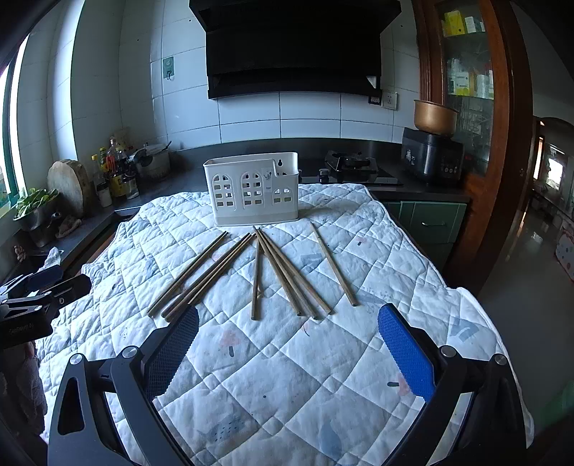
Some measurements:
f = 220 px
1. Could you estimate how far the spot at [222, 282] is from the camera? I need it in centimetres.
~32.9cm
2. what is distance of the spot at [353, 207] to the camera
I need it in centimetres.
~54.6cm
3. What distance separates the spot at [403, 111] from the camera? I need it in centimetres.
~99.9cm
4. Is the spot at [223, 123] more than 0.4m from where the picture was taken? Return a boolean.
True
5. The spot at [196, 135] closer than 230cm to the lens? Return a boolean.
True
